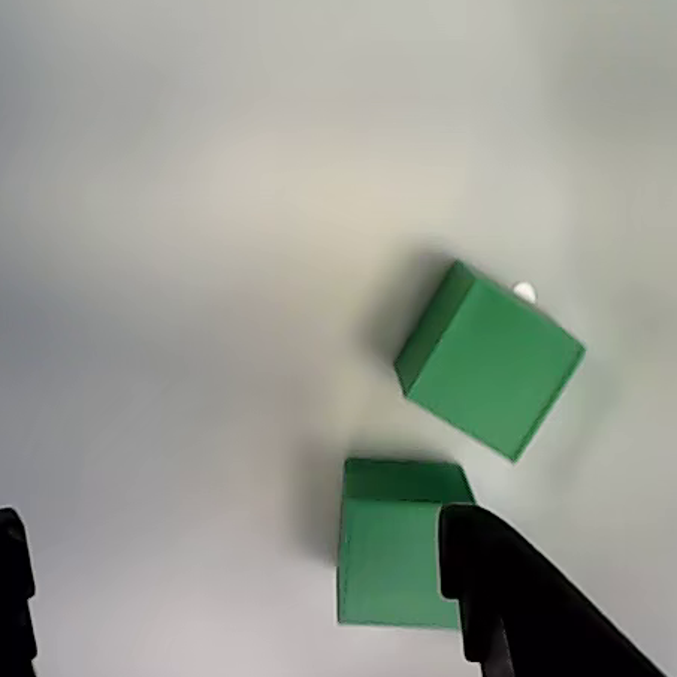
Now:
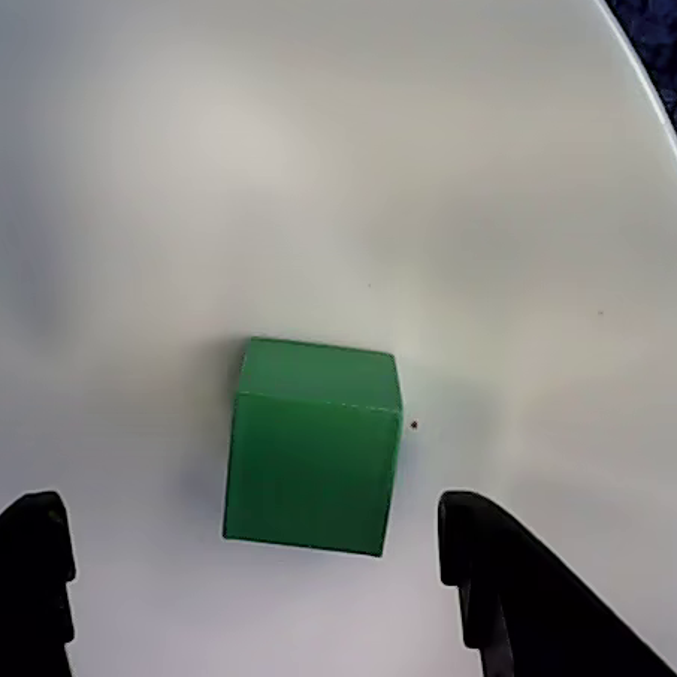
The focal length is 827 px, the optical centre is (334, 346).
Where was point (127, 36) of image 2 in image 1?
[466, 20]
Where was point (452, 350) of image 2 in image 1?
[588, 334]
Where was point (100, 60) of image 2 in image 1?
[440, 25]
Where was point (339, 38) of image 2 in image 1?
[599, 95]
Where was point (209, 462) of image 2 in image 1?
[386, 348]
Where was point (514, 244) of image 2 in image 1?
[652, 279]
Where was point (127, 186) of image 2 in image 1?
[423, 119]
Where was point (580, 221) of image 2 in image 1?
out of view
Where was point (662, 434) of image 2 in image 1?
out of view
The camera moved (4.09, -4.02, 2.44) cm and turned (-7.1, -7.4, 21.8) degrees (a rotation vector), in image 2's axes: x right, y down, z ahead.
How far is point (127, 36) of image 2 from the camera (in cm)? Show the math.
In image 1: (466, 20)
Lens distortion: too large to triangulate
Depth by eye ≈ 9.9 cm
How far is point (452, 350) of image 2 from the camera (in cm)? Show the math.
In image 1: (588, 334)
Lens distortion: too large to triangulate
Depth by eye ≈ 11.1 cm
